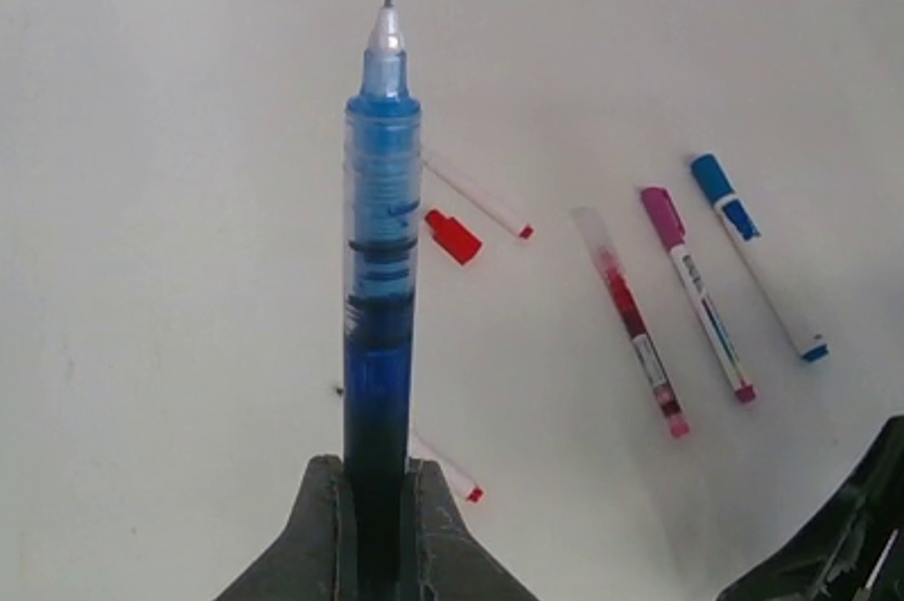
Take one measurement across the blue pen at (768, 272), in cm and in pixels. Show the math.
True size ≈ 14.3 cm
Endpoints: (701, 156), (818, 357)
Size in the image = √((818 - 701)² + (357 - 156)²) = 233 px
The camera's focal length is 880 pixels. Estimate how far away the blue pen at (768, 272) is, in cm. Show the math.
Depth = focal length · true size / size in the image = 880 · 14.3 / 233 = 54.0 cm
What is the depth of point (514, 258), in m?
0.49
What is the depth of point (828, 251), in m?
0.56
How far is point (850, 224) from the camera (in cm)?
57.1
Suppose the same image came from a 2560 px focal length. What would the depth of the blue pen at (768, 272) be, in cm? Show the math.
Depth = focal length · true size / size in the image = 2560 · 14.3 / 233 = 157.1 cm
